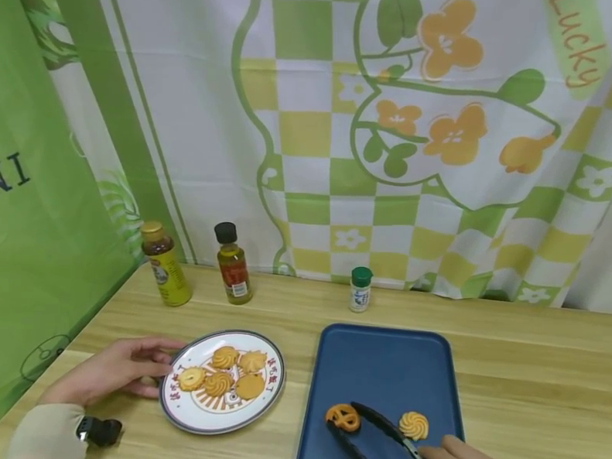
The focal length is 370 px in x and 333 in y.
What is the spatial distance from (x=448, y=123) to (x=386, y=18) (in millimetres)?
160

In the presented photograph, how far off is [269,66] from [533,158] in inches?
14.76

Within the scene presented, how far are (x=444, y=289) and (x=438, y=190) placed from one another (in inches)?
9.82

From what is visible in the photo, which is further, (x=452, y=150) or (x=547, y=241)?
(x=547, y=241)

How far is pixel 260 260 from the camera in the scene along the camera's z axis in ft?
2.56

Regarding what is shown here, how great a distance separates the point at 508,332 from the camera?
0.62 metres

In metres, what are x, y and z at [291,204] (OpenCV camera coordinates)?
(-0.022, -0.046, 0.625)

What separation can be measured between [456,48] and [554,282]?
1.612 feet

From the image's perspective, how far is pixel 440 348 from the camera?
1.971 feet

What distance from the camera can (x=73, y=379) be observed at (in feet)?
1.65

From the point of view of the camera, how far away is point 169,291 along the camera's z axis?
698 mm

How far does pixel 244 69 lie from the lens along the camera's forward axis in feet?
1.63

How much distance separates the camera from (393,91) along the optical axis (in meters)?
0.47

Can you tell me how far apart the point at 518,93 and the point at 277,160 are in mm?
342

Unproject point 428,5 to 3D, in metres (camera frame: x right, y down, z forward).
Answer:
(0.134, -0.270, 0.399)

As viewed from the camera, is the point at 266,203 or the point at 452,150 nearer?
the point at 452,150

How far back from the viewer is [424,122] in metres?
0.49

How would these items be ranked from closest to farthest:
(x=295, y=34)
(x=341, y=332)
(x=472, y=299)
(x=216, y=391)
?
(x=295, y=34)
(x=216, y=391)
(x=341, y=332)
(x=472, y=299)

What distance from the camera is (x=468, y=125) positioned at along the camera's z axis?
19.40 inches

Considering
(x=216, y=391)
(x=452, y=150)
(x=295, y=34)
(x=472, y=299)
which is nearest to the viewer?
(x=295, y=34)

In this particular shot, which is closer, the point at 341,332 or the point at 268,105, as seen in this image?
the point at 268,105

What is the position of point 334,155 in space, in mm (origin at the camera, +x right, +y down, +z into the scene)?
(43, -121, 552)

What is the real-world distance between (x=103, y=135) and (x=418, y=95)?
0.57 meters
